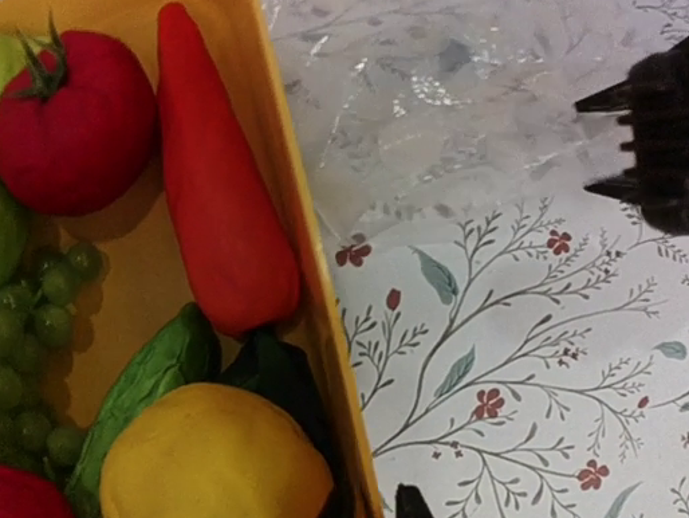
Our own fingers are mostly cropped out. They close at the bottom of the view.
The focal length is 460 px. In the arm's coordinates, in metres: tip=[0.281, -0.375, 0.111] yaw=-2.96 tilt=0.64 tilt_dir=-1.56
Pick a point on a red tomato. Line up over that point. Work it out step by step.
Red tomato: at (74, 122)
Where the gripper would land: (375, 503)
Error right in the image ≈ -0.106 m
Error up in the image ≈ 0.112 m
Image right, in the arm's axes = (cos(yaw), sin(yaw)) = (cos(-2.96), sin(-2.96)) = (-0.984, -0.181)
Image up, in the arm's axes = (-sin(yaw), cos(yaw)) = (0.181, -0.984)
Move = error right × image right + error up × image up = -0.106 × (-0.984, -0.181) + 0.112 × (0.181, -0.984) = (0.125, -0.091) m
Target = tip + move = (0.281, -0.375) + (0.125, -0.091) = (0.406, -0.466) m
Length of the move = √(0.125² + (-0.091)²) = 0.155 m
Lined up already (within 0.02 m)? 0.155 ≥ 0.02, so no
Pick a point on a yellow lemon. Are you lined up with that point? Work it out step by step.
Yellow lemon: at (211, 494)
Where the gripper would land: (375, 503)
Error right in the image ≈ -0.040 m
Error up in the image ≈ -0.004 m
Image right, in the arm's axes = (cos(yaw), sin(yaw)) = (cos(-2.96), sin(-2.96)) = (-0.984, -0.181)
Image up, in the arm's axes = (-sin(yaw), cos(yaw)) = (0.181, -0.984)
Move = error right × image right + error up × image up = -0.040 × (-0.984, -0.181) + (-0.004) × (0.181, -0.984) = (0.039, 0.011) m
Target = tip + move = (0.281, -0.375) + (0.039, 0.011) = (0.320, -0.364) m
Length of the move = √(0.039² + 0.011²) = 0.041 m
Lined up (within 0.02 m)? 0.041 ≥ 0.02, so no
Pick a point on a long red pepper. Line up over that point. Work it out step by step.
Long red pepper: at (219, 184)
Where the gripper would land: (375, 503)
Error right in the image ≈ -0.052 m
Error up in the image ≈ 0.096 m
Image right, in the arm's axes = (cos(yaw), sin(yaw)) = (cos(-2.96), sin(-2.96)) = (-0.984, -0.181)
Image up, in the arm's axes = (-sin(yaw), cos(yaw)) = (0.181, -0.984)
Move = error right × image right + error up × image up = -0.052 × (-0.984, -0.181) + 0.096 × (0.181, -0.984) = (0.069, -0.085) m
Target = tip + move = (0.281, -0.375) + (0.069, -0.085) = (0.350, -0.460) m
Length of the move = √(0.069² + (-0.085)²) = 0.109 m
Lined up already (within 0.02 m)? 0.109 ≥ 0.02, so no
